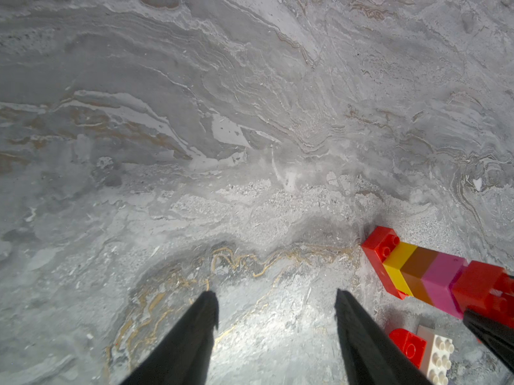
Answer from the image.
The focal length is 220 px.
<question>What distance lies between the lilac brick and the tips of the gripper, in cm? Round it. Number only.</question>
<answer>15</answer>
